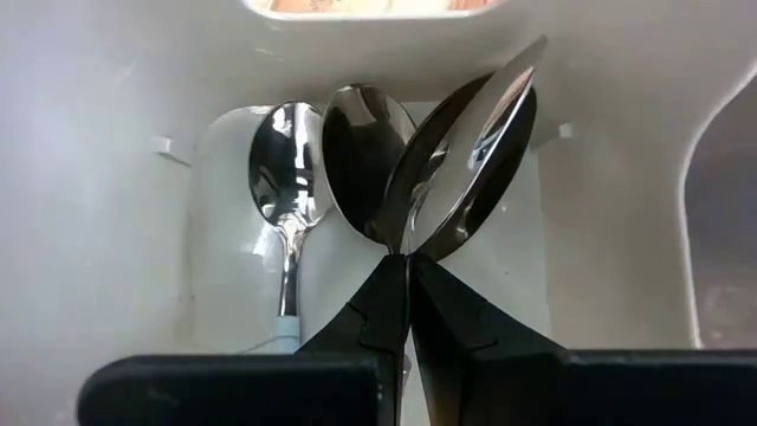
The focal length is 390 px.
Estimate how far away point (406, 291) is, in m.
0.085
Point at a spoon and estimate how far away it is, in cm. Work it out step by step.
Pixel: (369, 126)
Endpoints: (346, 218), (378, 89)
Size in the image = sqrt((378 - 346)^2 + (218 - 89)^2) = 133 px
Real size ≈ 4.1 cm
Distance from the camera = focal length * real size / size in the image = 390 * 4.1 / 133 = 12.0 cm
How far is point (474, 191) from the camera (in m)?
0.104
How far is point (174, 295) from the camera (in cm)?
12.2
